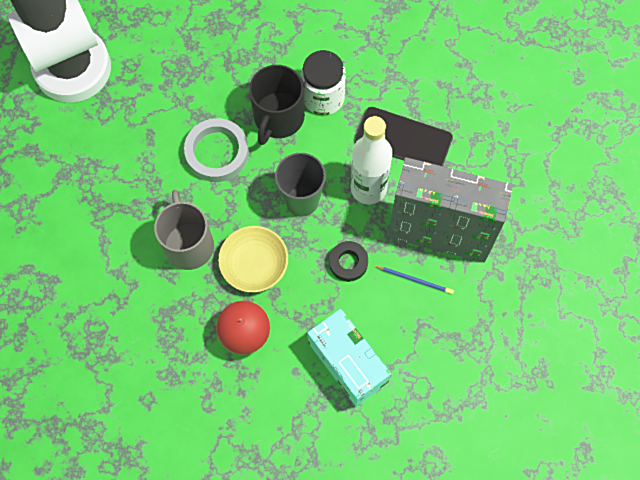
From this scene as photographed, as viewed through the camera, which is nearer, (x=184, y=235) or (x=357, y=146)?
(x=357, y=146)

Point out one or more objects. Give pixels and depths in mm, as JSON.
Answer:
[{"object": "jar", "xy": [323, 82], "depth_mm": 1539}]

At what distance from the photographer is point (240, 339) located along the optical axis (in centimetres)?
144.0

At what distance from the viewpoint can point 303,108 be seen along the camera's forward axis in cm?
159.2

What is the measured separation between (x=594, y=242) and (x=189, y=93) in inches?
28.29

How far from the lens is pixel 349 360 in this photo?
1425 mm

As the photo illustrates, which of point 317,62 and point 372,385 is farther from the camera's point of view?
point 317,62

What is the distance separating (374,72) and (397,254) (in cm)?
33.1

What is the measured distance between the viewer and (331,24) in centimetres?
169.3

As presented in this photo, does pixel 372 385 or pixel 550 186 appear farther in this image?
pixel 550 186

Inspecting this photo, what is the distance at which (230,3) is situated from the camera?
1.709 m

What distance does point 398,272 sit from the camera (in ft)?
5.042

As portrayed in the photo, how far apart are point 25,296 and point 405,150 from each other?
25.93 inches

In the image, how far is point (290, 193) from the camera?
1.586m

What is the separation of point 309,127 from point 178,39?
0.286 metres

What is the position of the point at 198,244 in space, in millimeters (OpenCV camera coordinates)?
(-184, 7, 1464)

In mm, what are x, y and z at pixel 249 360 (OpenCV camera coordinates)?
(-109, 187, 1500)

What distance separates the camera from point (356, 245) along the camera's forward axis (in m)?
1.540
